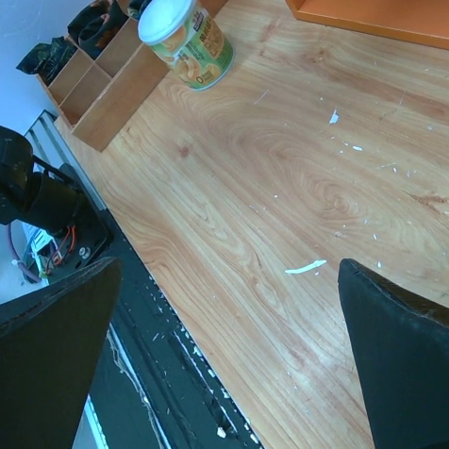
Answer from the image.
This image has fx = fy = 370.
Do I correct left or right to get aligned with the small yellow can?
left

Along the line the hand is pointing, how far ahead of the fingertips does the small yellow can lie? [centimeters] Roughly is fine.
31 cm

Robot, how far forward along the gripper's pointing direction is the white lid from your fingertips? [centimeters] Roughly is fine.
33 cm

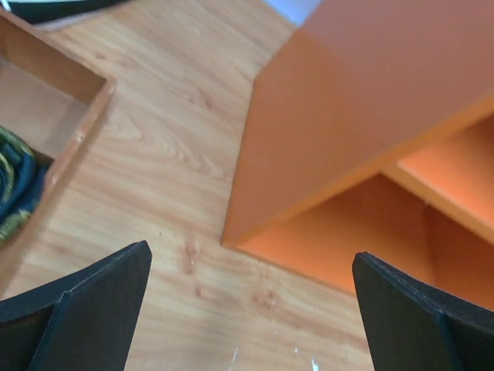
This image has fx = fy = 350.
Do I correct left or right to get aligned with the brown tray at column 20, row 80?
left

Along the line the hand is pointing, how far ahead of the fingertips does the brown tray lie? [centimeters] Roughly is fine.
18 cm

